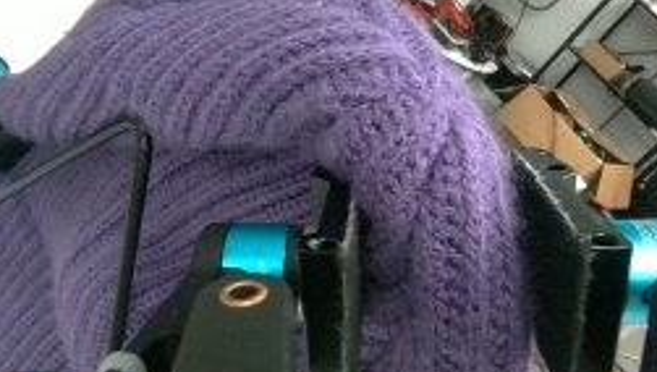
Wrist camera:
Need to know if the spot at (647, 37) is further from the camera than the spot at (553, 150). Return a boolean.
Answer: true
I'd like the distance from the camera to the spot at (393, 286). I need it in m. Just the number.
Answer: 0.09
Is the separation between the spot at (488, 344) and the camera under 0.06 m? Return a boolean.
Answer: false
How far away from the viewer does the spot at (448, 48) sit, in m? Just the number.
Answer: 2.76
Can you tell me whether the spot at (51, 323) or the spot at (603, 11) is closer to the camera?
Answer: spot at (51, 323)
